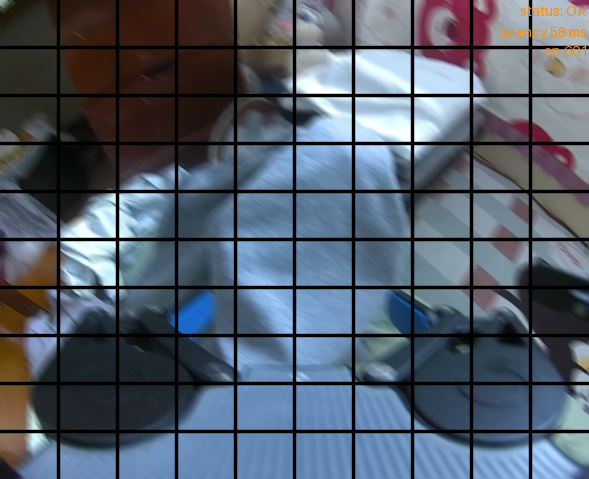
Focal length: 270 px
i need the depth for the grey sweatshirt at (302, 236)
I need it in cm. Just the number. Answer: 19.6
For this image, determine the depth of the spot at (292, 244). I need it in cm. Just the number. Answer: 19.4
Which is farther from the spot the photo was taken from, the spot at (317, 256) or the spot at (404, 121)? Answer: spot at (404, 121)
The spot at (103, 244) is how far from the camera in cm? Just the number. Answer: 37.6
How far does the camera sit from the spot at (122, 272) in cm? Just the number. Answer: 42.8
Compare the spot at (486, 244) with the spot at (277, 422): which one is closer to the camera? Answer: spot at (277, 422)
